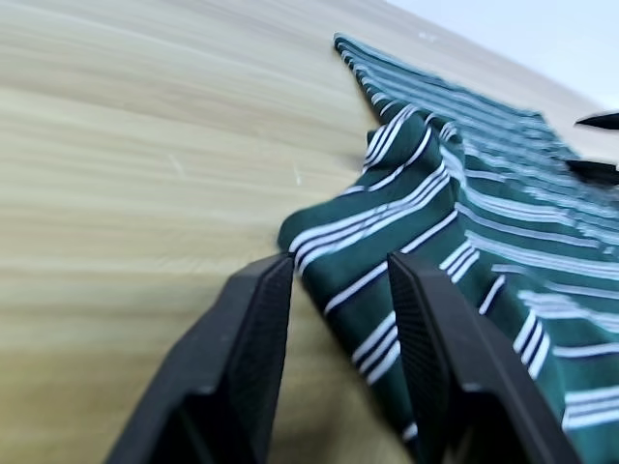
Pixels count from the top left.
Input: Quick one: depth of the spot at pixel (52, 236)?
Output: 9.5 centimetres
Input: How far is it from the spot at pixel (100, 320) over to the spot at pixel (52, 236)?
Output: 3.4 centimetres
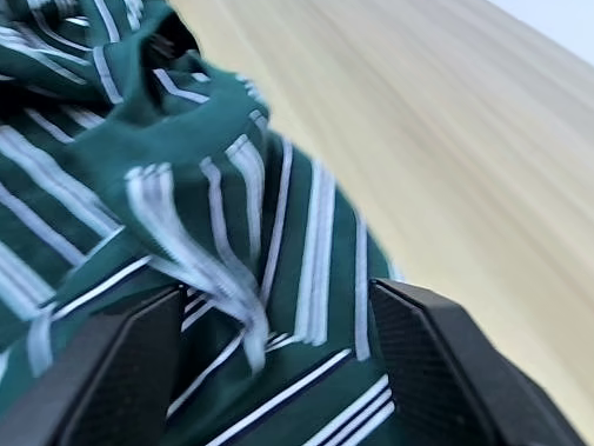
Input: Quick one: depth of the spot at pixel (189, 304)?
Output: 9.7 centimetres
Input: How far is it from the spot at pixel (164, 233) over to the spot at pixel (261, 394)?
Output: 5.1 centimetres
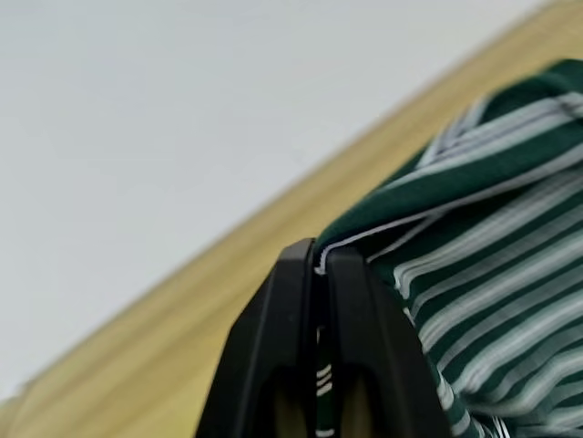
Input: Quick one: depth of the spot at pixel (54, 236)?
Output: 50.8 centimetres
Input: How far is it from the spot at pixel (54, 236) over to the spot at pixel (238, 150)?
Output: 37.6 centimetres
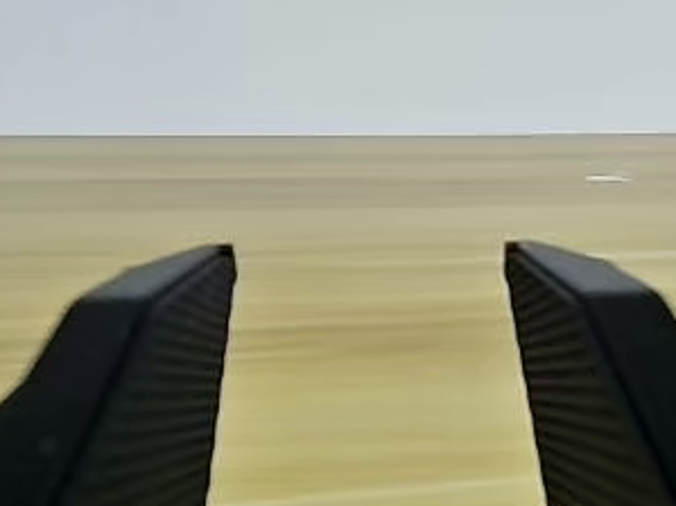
Input: Quick one: depth of the spot at pixel (634, 283)?
Output: 7.6 centimetres
Input: How far is it from the spot at pixel (634, 283) over to the spot at pixel (401, 125)?
Output: 58.3 centimetres
